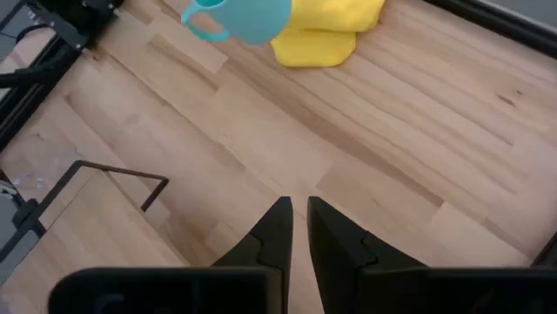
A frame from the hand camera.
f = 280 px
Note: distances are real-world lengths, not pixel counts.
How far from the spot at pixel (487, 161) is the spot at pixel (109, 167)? 50.7 cm.
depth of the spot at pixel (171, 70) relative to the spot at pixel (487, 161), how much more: 16.4 cm.
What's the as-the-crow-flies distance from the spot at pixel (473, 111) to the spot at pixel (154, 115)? 52.9 cm.
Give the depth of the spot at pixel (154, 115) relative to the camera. 53.0 cm.
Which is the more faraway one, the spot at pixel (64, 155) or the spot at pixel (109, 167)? The spot at pixel (64, 155).
